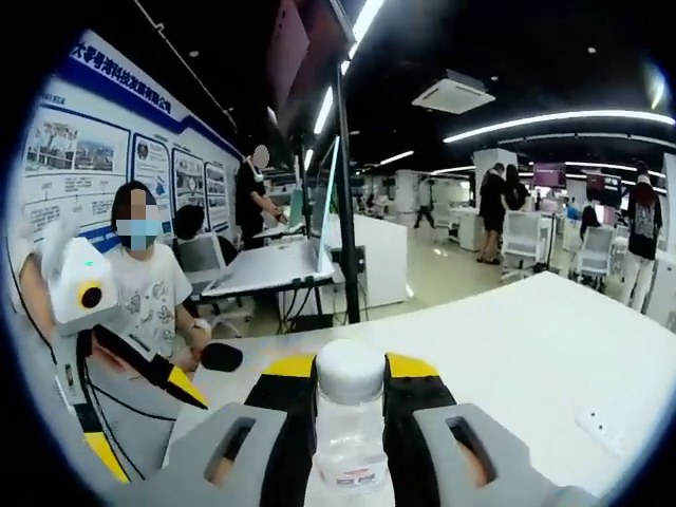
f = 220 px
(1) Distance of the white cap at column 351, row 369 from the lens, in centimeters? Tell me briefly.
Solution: The range from the camera to the white cap at column 351, row 369 is 8.8 cm.
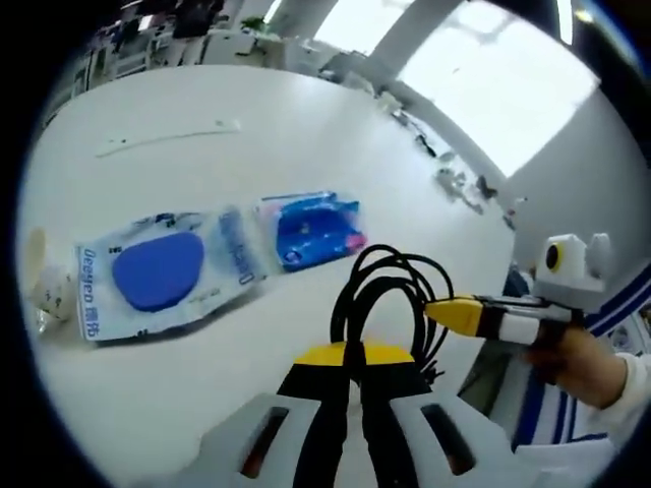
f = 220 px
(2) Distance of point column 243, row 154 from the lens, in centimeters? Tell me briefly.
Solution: The range from the camera to point column 243, row 154 is 29.9 cm.
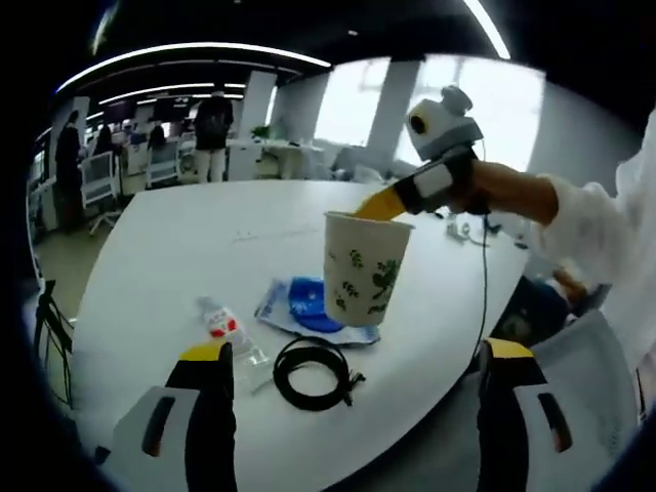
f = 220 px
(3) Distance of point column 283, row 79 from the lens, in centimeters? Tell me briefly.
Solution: The range from the camera to point column 283, row 79 is 441.9 cm.
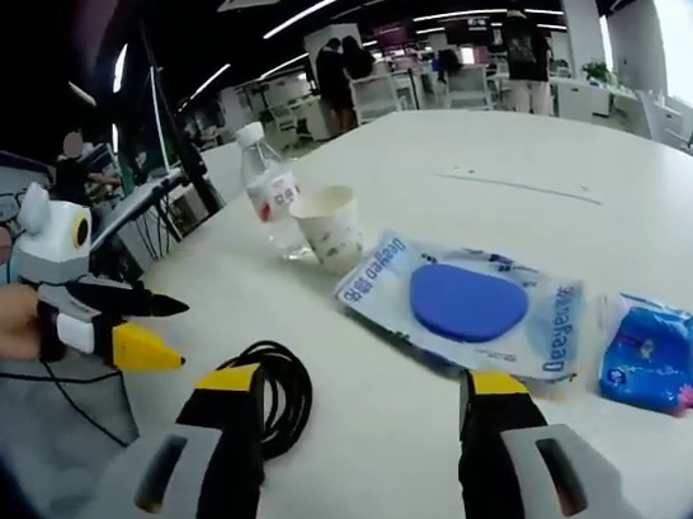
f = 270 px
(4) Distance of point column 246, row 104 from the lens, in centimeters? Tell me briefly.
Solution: The range from the camera to point column 246, row 104 is 472.1 cm.
